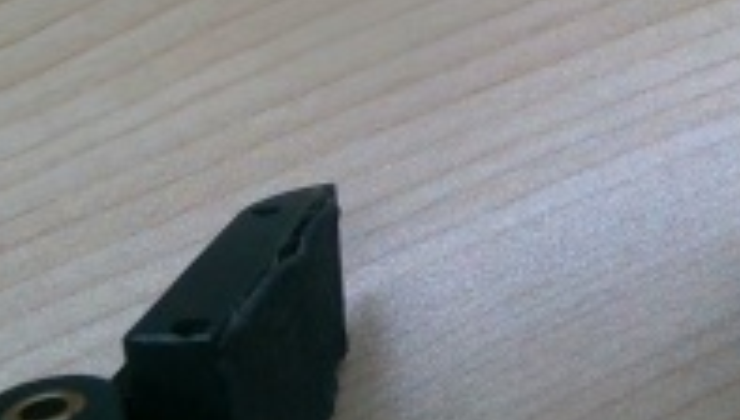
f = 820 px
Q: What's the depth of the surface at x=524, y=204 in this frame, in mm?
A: 116 millimetres
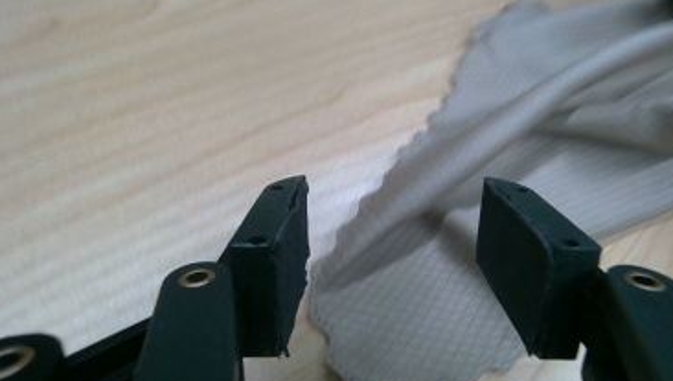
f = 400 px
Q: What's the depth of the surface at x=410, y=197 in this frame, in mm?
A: 123 millimetres
